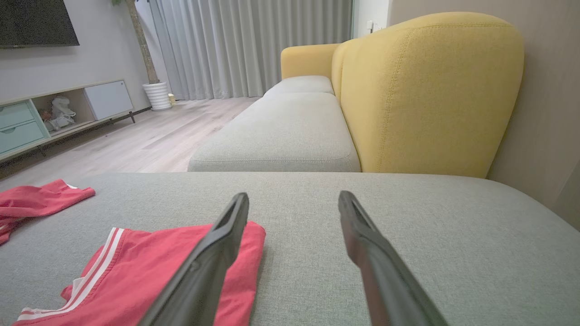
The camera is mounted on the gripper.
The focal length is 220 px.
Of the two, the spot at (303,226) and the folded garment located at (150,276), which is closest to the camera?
The nearer one is the folded garment located at (150,276).

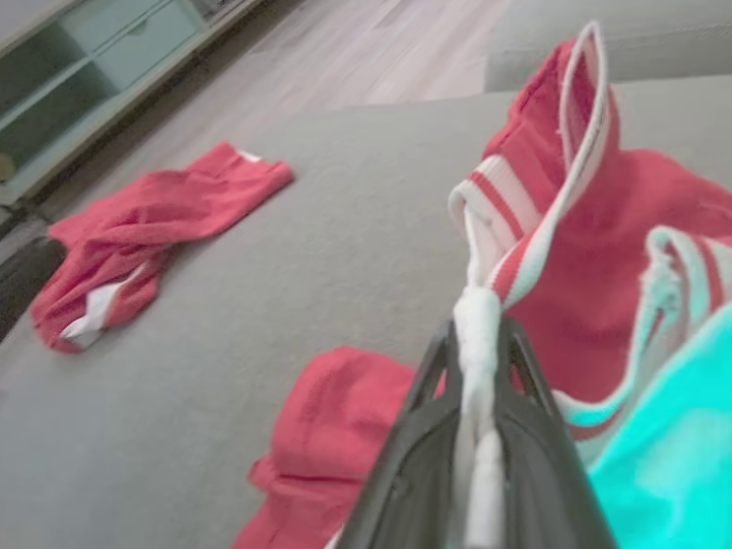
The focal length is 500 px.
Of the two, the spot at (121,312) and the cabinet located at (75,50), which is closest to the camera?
The nearer one is the spot at (121,312).

